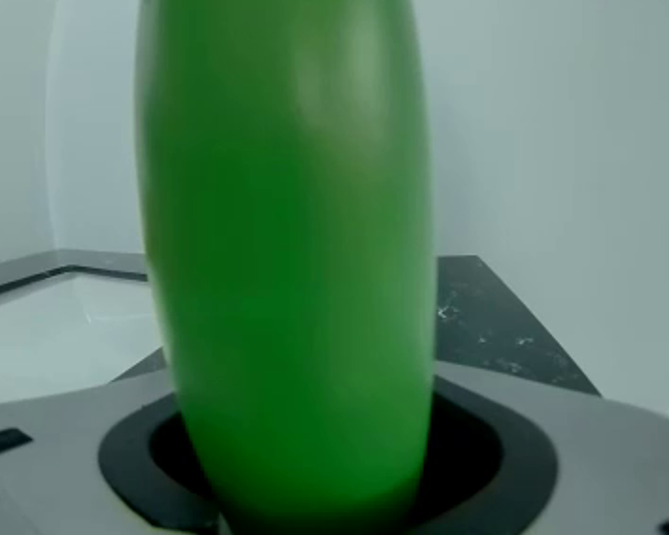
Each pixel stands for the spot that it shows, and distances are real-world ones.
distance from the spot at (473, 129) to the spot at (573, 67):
19.0 centimetres
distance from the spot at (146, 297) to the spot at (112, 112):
42.5 centimetres
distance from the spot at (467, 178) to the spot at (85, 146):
78.6 centimetres
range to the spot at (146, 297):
36.6 centimetres
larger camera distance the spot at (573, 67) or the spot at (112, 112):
the spot at (112, 112)
